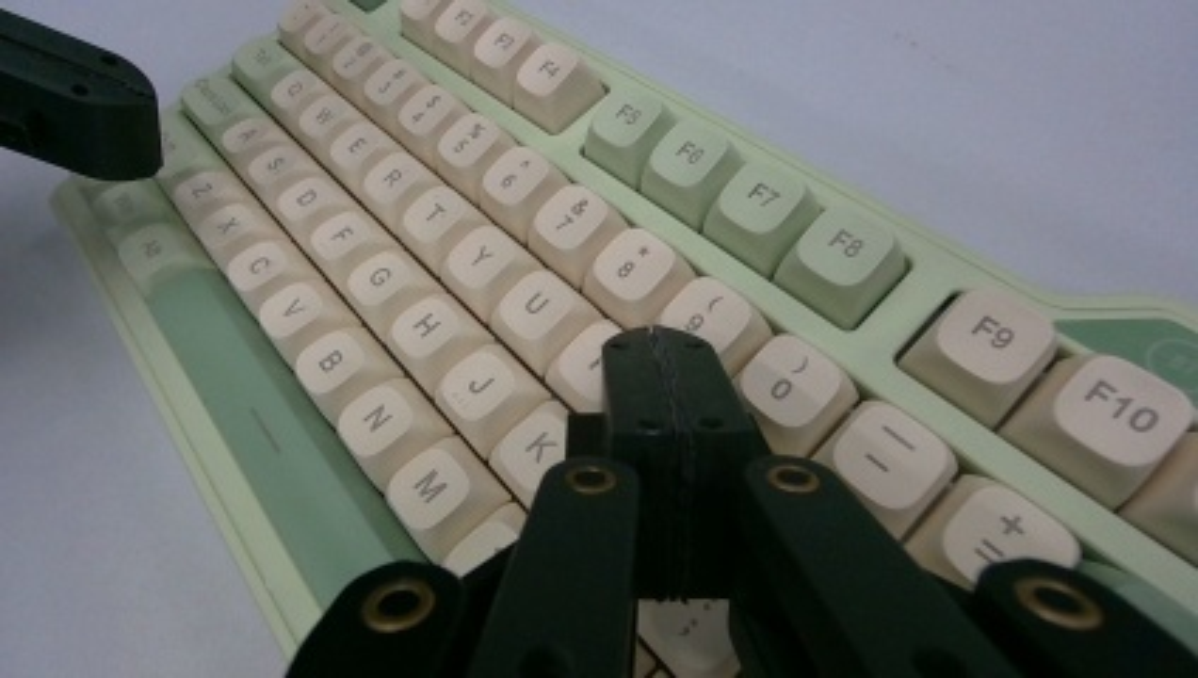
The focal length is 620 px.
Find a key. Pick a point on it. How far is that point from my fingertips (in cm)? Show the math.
Where the fingertips would meet: at (646, 374), depth ≈ 11.2 cm
Key: at (1100, 422), depth ≈ 9.0 cm
Ahead = object depth - fingertip depth = 9.0 - 11.2 = -2.2 cm
Right of the fingertips ≈ 6.5 cm
Down from the fingertips ≈ 0.6 cm
Distance = √(ahead² + right² + down²) = √((-2.2)² + 6.5² + 0.6²) = 6.9 cm
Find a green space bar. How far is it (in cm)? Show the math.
Position in the image: (334, 524)
Opposite edges: (235, 458), (312, 406)
Span in the image = √((312 - 235)² + (458 - 406)²) = 93 px
True span ≈ 1.8 cm
Depth = focal length · true span / span in the image = 620 · 1.8 / 93 = 12.0 cm
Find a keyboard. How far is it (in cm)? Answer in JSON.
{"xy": [439, 204], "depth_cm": 14.4}
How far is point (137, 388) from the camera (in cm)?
17.1
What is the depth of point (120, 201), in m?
0.170
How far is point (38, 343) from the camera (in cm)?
18.5
